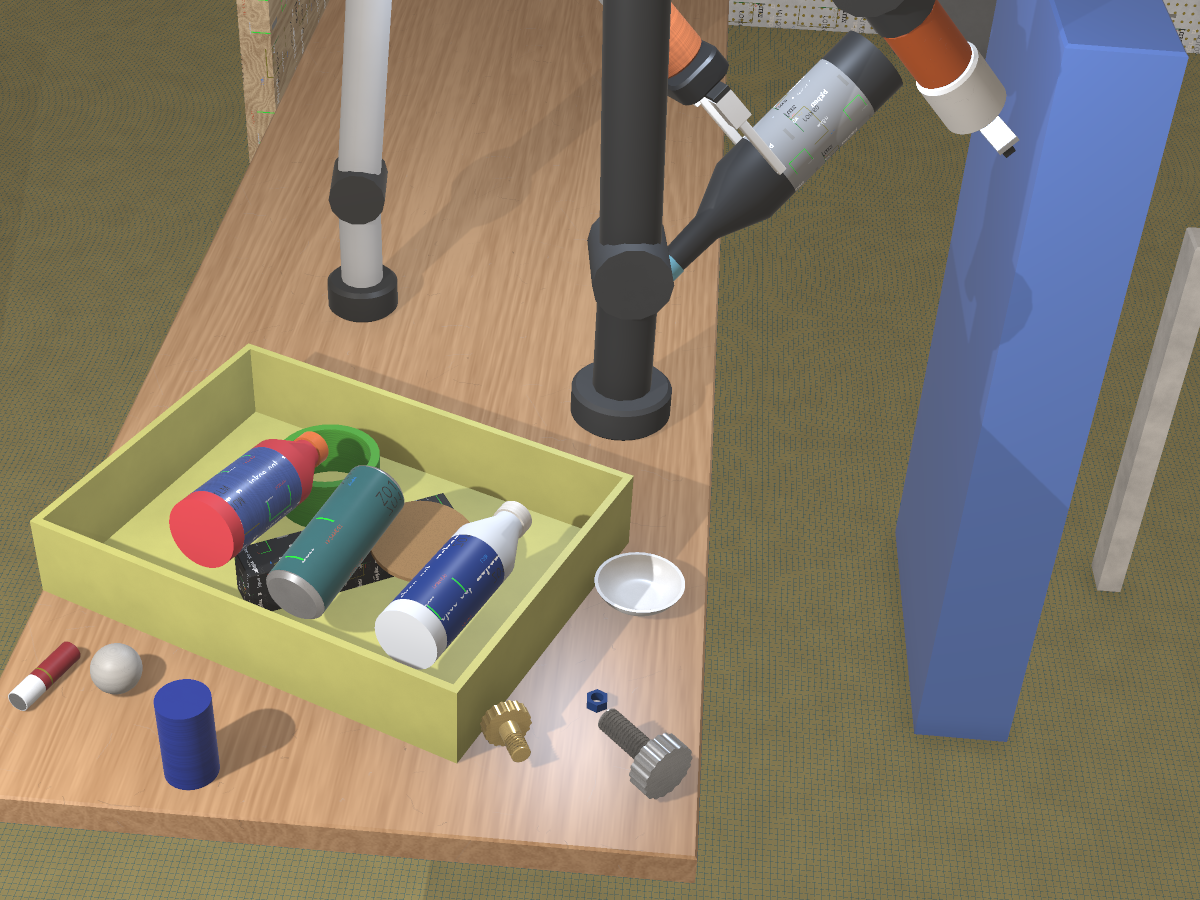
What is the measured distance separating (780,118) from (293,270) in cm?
54.7

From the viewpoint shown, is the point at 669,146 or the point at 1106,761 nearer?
the point at 669,146

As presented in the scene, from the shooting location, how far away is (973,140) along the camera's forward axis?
100.89 inches

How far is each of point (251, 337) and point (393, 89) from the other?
0.58m

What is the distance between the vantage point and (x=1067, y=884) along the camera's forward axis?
245.4 cm

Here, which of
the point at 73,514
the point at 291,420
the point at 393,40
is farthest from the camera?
the point at 393,40

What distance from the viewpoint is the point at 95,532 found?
1.52 m

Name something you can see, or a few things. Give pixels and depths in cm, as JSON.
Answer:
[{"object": "bowl", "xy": [639, 583], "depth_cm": 152.4}]

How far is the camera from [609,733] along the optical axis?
135.4 cm

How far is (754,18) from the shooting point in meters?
4.68

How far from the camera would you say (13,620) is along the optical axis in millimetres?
2773

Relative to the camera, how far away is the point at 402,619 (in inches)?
53.18

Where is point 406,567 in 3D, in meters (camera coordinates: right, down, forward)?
(-0.159, 0.096, 1.461)

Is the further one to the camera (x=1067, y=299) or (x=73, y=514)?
(x=1067, y=299)

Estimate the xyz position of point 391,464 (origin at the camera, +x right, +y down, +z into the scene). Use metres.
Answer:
(-0.192, 0.013, 1.641)

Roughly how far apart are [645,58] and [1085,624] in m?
1.71

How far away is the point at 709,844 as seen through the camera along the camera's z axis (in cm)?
248.0

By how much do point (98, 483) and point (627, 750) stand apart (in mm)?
511
